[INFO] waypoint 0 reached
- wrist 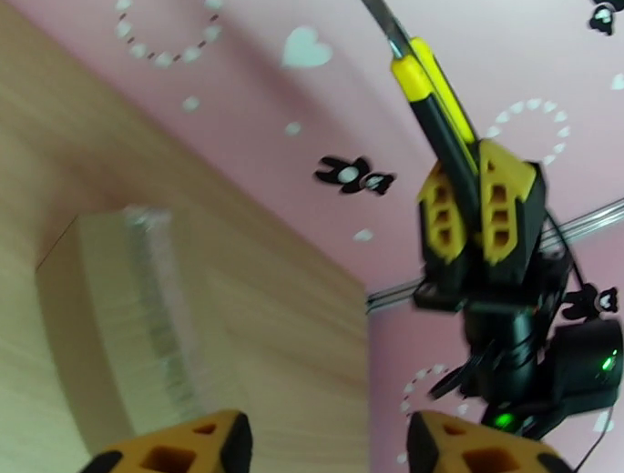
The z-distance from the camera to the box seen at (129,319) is 27 centimeters.
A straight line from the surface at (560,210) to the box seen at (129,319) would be 85 centimeters long.
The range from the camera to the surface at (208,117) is 60 centimeters.
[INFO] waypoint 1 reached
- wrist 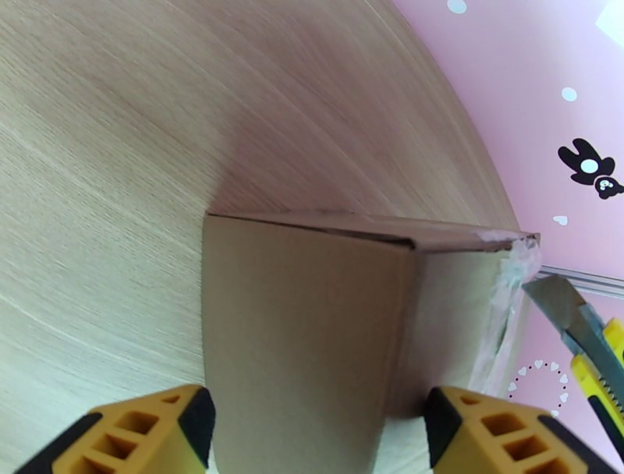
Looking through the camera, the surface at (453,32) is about 30 centimeters away.
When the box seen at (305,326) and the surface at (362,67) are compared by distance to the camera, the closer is the box seen at (305,326).
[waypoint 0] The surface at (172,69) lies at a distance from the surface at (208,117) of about 11 centimeters.
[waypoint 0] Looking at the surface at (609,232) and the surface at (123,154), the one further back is the surface at (609,232).
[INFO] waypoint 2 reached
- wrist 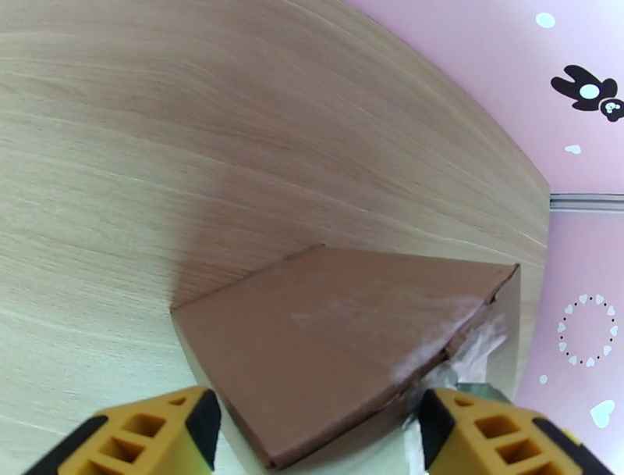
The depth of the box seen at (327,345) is 11 centimeters.
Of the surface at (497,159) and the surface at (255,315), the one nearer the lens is the surface at (255,315).
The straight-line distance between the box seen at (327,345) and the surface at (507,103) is 44 centimeters.
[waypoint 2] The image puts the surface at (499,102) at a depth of 38 centimeters.
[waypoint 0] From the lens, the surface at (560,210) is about 73 centimeters away.
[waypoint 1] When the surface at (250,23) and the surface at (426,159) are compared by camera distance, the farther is the surface at (426,159).
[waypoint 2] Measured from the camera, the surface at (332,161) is 27 centimeters away.
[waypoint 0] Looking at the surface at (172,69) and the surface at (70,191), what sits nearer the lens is the surface at (70,191).
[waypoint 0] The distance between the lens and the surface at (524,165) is 19 centimeters.
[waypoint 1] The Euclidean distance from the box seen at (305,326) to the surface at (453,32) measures 37 centimeters.
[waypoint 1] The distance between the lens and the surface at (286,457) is 12 centimeters.
